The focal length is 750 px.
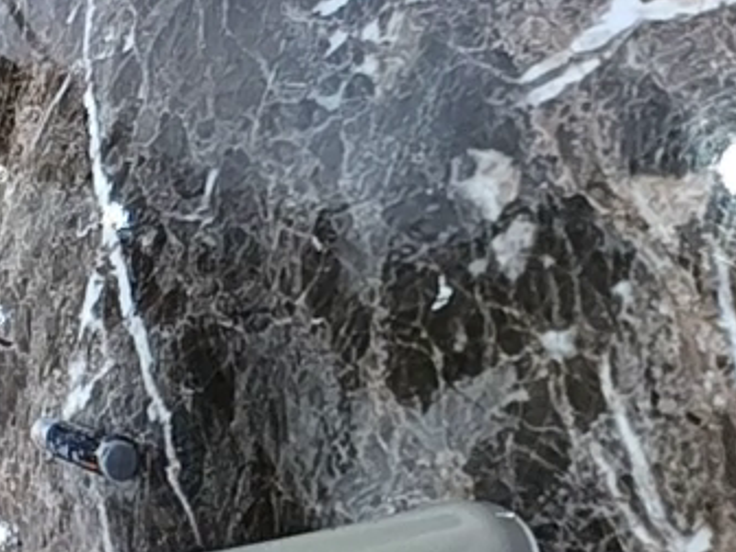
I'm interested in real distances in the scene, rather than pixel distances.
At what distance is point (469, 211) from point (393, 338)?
0.091ft

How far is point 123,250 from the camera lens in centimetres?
20.8

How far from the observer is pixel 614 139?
123mm

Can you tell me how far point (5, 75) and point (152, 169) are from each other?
178 millimetres

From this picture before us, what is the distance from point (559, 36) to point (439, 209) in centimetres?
4.1

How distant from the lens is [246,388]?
0.527 feet

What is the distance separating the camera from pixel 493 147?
0.139 meters

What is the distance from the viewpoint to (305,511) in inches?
5.56

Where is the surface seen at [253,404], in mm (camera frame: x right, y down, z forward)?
(-25, 27, 158)

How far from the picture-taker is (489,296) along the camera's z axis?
0.426 ft

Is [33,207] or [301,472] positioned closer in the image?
[301,472]

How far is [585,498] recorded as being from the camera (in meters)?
0.109

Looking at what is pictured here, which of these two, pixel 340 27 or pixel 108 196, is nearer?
pixel 340 27

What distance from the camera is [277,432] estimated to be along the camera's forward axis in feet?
0.498

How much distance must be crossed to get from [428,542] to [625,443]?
0.033 meters

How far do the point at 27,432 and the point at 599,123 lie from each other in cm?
18.9

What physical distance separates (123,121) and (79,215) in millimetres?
33

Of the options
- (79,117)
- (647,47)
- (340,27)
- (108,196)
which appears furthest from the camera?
(79,117)

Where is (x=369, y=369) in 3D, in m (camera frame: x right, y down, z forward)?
(0.000, 0.018, 0.142)

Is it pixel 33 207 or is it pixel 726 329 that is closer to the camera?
pixel 726 329

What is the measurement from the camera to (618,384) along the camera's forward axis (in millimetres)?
111

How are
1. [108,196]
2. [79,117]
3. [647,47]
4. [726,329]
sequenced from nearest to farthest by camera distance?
[726,329]
[647,47]
[108,196]
[79,117]

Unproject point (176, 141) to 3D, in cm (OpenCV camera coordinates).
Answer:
(-5.5, -3.8, 20.8)
